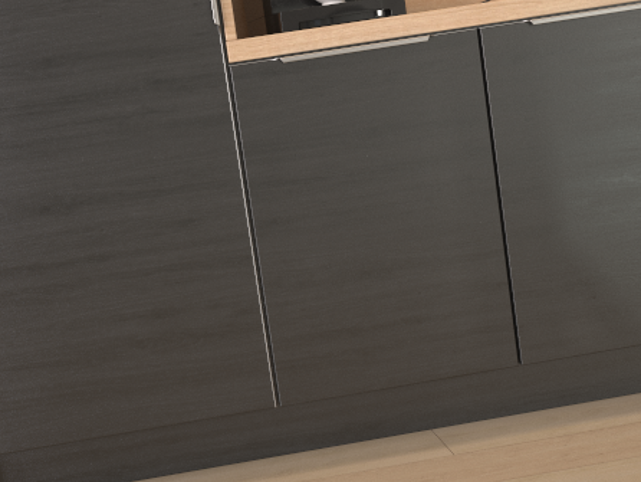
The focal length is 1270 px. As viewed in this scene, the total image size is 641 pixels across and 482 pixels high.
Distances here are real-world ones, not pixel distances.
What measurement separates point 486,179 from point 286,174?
40cm

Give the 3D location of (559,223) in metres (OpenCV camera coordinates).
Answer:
(0.48, -0.04, 2.61)

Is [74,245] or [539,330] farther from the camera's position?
[539,330]

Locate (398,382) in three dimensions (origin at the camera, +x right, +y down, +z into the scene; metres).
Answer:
(0.16, 0.28, 2.59)

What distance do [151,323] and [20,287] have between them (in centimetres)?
26

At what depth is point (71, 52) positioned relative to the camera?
94.8 inches

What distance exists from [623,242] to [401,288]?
0.46 meters

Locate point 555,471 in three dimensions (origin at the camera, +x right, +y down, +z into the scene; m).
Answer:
(0.42, 0.41, 2.34)

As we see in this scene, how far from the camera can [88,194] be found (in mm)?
2447

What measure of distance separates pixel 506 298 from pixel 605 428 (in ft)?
1.03

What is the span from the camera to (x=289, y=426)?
8.61 feet

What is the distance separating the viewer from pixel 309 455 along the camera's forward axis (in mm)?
2607

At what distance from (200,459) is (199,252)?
44cm

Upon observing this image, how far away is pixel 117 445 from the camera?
257cm

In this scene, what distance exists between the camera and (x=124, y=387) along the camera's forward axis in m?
2.51

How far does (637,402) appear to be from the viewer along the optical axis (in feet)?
8.77

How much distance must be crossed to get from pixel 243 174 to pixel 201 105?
0.16 meters

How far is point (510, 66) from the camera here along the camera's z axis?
2550 millimetres

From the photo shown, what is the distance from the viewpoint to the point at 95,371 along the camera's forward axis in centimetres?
249

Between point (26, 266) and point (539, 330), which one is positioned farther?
point (539, 330)

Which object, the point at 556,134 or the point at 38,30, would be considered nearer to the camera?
the point at 38,30
